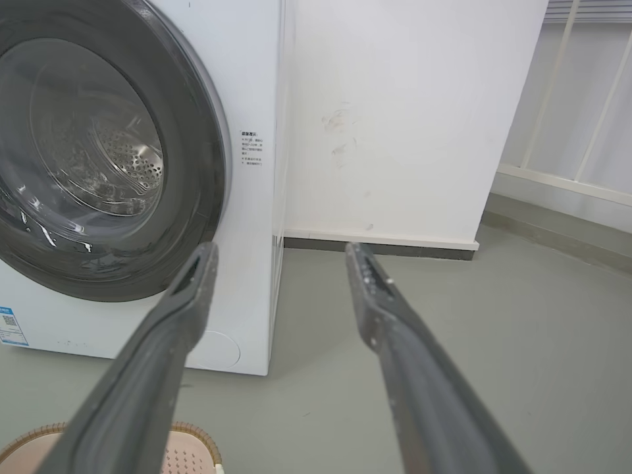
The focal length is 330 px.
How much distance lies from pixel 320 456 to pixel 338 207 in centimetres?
77.1

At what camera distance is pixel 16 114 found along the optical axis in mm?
454

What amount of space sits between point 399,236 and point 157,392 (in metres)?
1.192

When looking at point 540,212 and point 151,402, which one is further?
point 540,212

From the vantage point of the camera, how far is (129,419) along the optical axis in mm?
62

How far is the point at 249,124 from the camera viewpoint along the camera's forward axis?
0.439 meters

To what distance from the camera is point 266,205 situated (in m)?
0.495

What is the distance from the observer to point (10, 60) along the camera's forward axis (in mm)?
394

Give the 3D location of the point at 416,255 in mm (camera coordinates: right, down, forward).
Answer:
(368, 68, 1259)

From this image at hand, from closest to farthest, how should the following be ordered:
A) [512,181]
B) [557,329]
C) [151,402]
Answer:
[151,402]
[557,329]
[512,181]

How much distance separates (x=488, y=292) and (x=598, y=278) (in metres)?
0.442

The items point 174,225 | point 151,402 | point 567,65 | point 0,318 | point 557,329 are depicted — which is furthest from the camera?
point 567,65

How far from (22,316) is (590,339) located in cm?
138.4

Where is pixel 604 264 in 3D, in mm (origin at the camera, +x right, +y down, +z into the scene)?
(1061, 103, 1293)

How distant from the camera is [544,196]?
1.561 meters

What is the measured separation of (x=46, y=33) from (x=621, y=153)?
176.8cm

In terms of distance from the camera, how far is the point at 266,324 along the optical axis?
60.7cm

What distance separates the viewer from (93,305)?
59.0 cm

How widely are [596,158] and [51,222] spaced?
1.793m

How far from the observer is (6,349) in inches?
26.78

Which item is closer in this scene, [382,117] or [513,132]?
[382,117]

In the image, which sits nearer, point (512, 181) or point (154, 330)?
point (154, 330)

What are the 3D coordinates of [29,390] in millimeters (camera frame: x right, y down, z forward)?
(-597, 323, 602)
